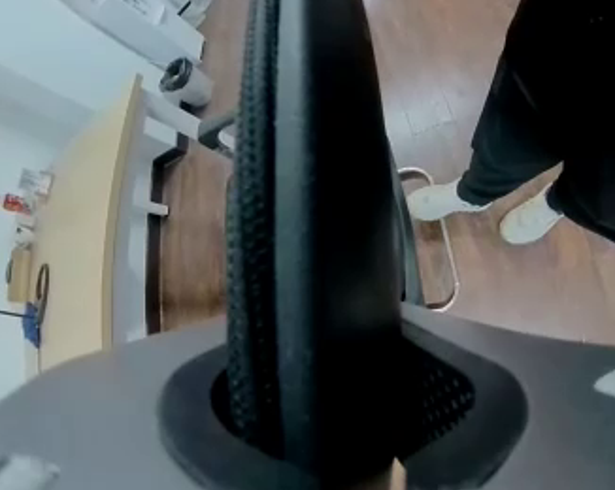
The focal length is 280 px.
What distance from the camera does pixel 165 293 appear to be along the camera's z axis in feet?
5.695

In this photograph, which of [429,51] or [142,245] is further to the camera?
[142,245]

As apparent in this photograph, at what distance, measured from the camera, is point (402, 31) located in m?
0.998

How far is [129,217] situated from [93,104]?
1104 millimetres

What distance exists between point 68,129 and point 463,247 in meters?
2.046

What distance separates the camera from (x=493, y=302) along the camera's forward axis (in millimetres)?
831

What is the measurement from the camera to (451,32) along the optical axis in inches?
34.59

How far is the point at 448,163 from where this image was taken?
0.911 meters

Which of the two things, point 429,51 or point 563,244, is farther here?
point 429,51

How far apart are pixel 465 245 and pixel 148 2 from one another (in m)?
2.431

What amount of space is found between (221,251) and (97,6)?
1808 millimetres

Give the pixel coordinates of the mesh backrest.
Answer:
(306,164)

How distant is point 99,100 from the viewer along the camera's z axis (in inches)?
48.60

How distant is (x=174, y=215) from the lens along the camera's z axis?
175.6 cm

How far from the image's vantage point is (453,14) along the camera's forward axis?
2.845 ft

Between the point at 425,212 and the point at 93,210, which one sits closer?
the point at 93,210

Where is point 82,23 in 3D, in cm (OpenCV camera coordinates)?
(-142.1, -119.1, 111.2)

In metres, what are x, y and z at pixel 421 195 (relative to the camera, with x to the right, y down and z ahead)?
(0.392, -0.159, 0.917)
